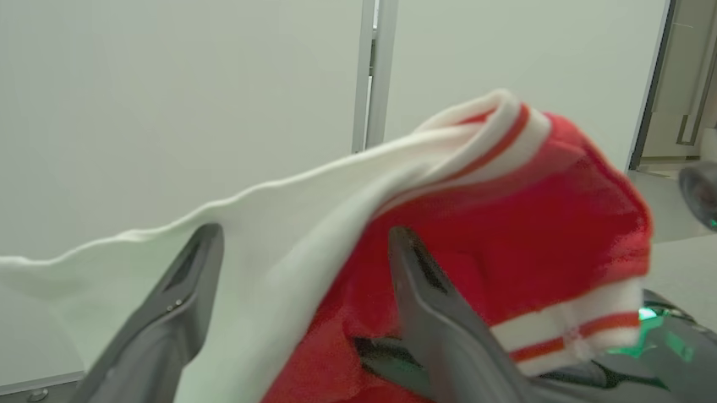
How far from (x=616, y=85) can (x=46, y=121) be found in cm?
148.1

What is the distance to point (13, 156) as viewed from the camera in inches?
22.89

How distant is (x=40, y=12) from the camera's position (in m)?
0.557

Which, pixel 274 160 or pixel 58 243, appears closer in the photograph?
pixel 58 243

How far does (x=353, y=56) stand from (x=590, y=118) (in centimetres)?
82.3

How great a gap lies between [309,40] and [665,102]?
4442 mm

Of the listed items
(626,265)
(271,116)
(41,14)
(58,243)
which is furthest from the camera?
(271,116)

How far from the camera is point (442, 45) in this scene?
0.978 m

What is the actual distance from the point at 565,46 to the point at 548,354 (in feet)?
4.122

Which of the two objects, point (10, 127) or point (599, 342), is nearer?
point (599, 342)

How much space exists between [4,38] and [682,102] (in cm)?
531.0

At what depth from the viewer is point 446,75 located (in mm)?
1006

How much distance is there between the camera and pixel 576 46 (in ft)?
3.966

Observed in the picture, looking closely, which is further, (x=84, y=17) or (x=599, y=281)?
(x=84, y=17)

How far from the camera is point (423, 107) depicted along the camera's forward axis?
995mm

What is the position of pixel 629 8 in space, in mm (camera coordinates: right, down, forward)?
(762, -549, 1288)

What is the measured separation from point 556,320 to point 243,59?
74.5 centimetres

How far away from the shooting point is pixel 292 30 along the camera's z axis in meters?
0.787

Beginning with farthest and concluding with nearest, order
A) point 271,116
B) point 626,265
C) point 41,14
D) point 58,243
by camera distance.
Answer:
point 271,116
point 58,243
point 41,14
point 626,265

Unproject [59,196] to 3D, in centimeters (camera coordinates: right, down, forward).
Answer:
(-50.7, -1.0, 63.2)

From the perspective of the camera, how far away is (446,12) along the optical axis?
3.158 feet

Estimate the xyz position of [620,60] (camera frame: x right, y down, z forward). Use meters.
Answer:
(0.757, -0.411, 1.325)

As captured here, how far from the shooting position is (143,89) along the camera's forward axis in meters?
0.666
